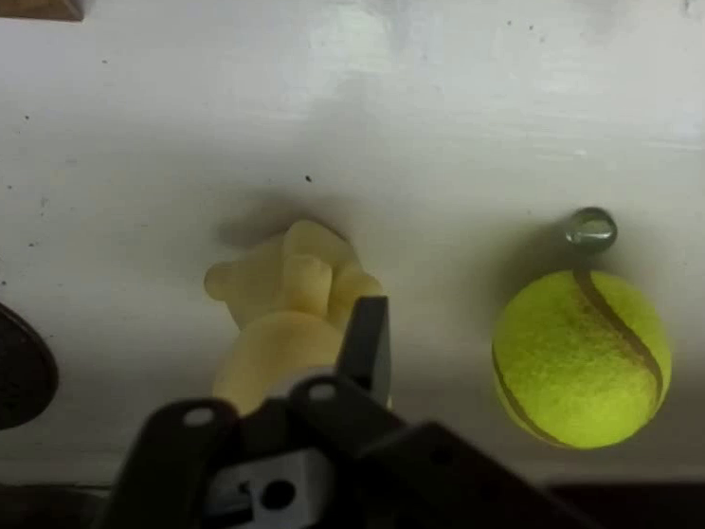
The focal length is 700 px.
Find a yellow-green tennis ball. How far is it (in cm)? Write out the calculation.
Location: (581, 354)
Opposite edges: (493, 359), (671, 359)
Span in the image = 671 - 493 = 178 px
True span ≈ 6.1 cm
Depth = focal length * true span / span in the image = 700 * 6.1 / 178 = 24.0 cm
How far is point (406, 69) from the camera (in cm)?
21.7
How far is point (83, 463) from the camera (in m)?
0.34
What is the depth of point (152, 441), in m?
0.10
